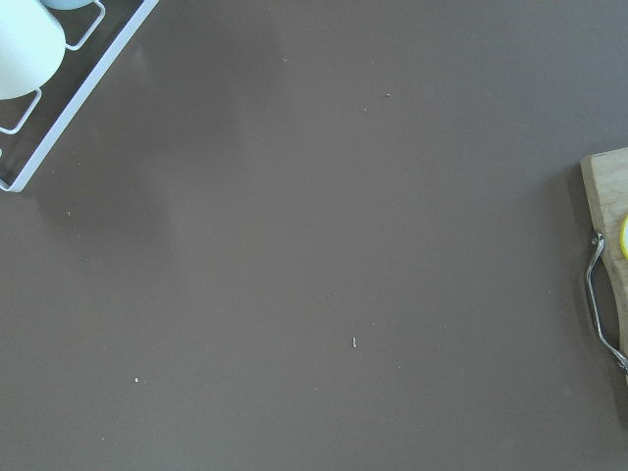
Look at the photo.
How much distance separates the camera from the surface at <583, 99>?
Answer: 37.2 centimetres
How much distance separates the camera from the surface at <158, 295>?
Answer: 38.5 centimetres
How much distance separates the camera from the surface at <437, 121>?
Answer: 37.6 centimetres
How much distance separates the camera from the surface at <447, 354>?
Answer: 37.7 centimetres
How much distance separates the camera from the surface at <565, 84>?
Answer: 37.2 centimetres
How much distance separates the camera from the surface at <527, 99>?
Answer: 37.4 centimetres
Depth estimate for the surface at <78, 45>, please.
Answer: 37.8 centimetres
